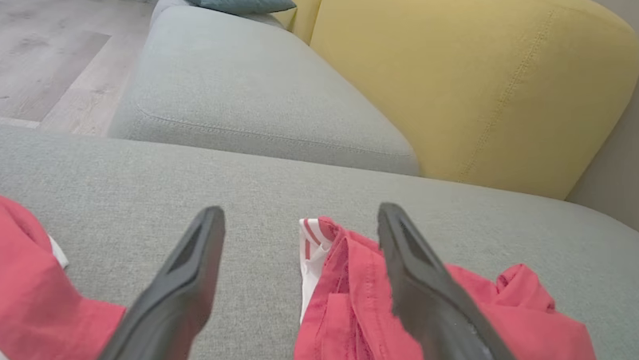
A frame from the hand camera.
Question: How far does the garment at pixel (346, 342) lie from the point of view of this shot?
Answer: 8.1 in

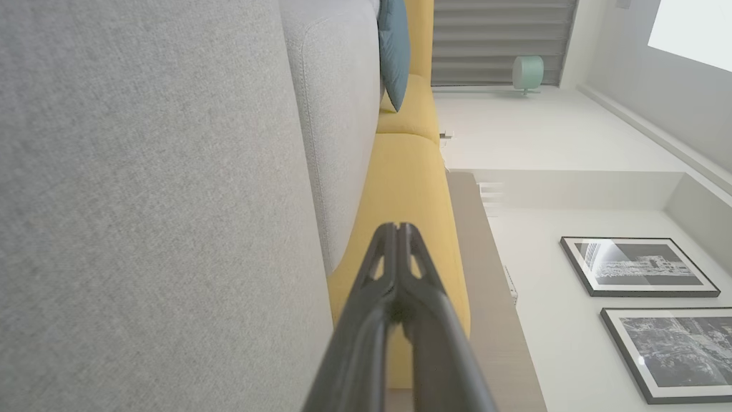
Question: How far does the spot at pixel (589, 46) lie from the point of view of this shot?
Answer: 132.1 in

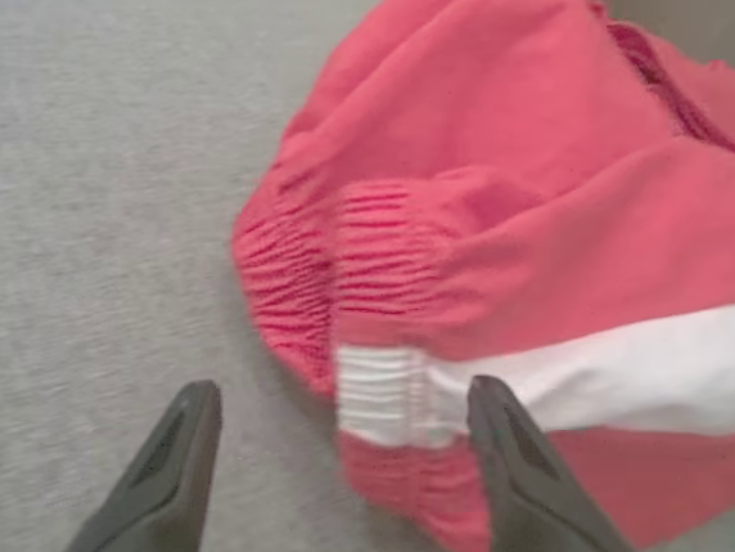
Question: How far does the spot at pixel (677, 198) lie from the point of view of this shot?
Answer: 5.9 in

